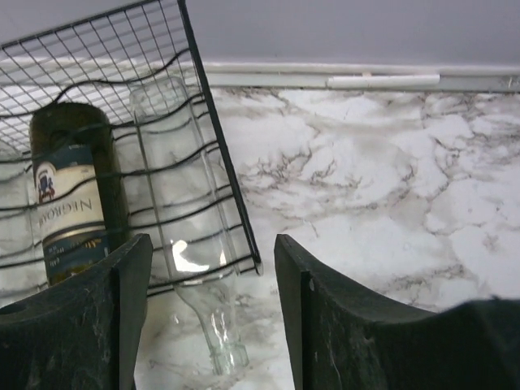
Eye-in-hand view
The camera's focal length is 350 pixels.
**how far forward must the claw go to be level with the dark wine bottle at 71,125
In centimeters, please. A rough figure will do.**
16

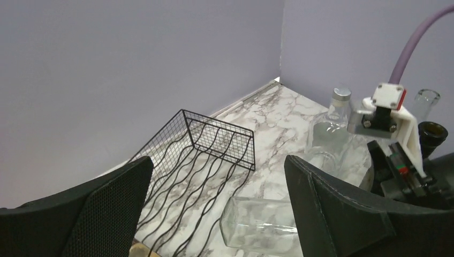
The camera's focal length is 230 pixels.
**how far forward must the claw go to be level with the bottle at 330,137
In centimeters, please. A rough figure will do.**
22

